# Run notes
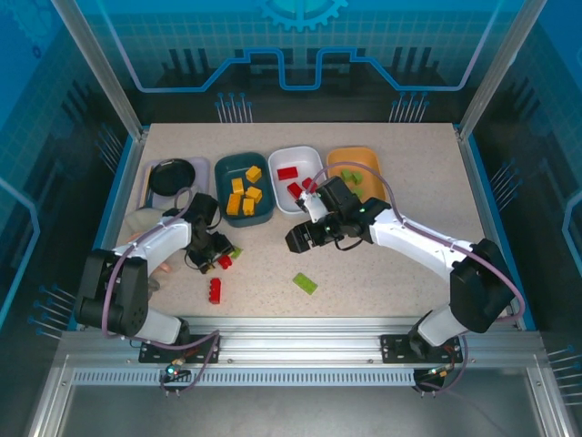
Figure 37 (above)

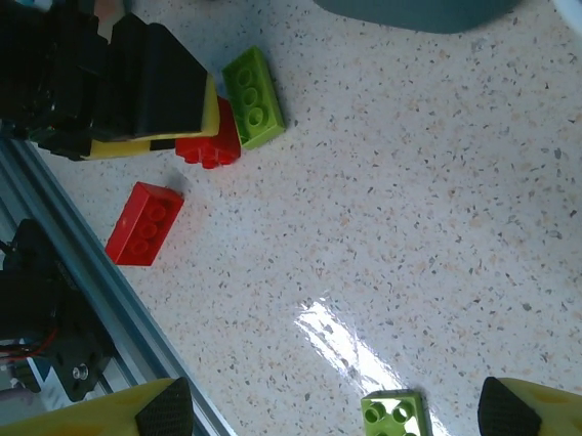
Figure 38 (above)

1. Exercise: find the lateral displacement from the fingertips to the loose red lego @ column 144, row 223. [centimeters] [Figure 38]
14.0 cm to the left
